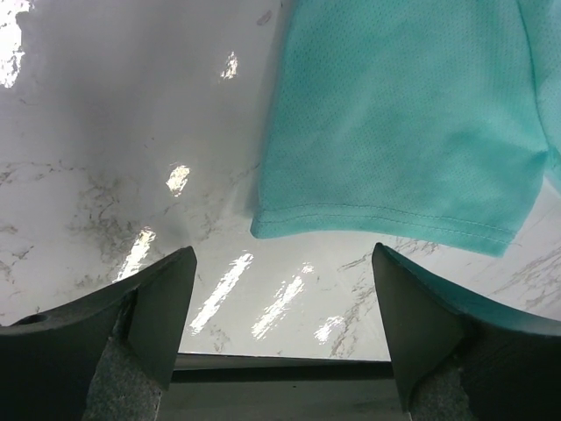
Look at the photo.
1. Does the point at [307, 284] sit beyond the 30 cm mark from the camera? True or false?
False
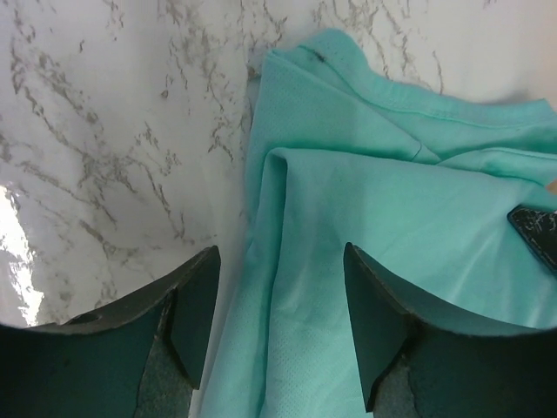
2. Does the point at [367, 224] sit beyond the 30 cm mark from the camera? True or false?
False
